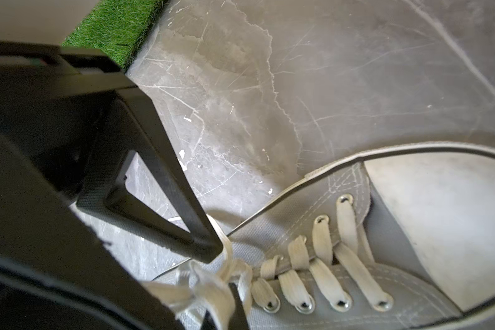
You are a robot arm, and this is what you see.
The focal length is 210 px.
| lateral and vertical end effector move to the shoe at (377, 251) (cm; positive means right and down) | [7, -1] |
